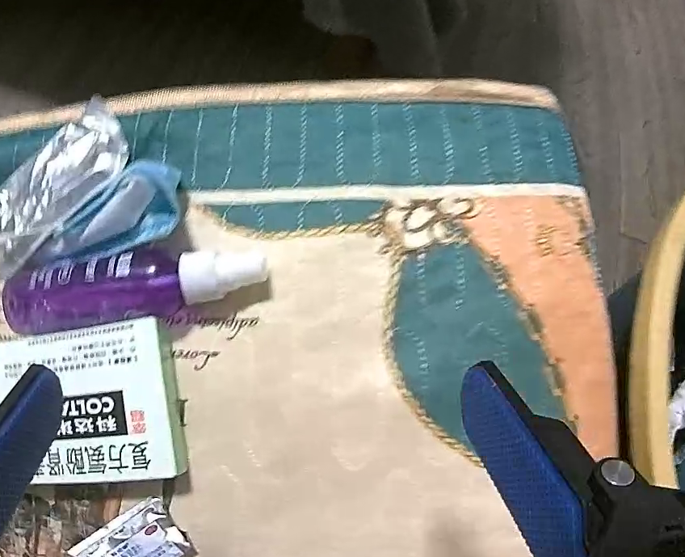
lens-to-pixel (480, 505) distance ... 0.196 metres.
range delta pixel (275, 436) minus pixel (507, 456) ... 0.113 metres.
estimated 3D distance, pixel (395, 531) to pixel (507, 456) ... 0.123 metres.
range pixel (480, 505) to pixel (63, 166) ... 0.253 metres.
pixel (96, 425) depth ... 0.187 metres.
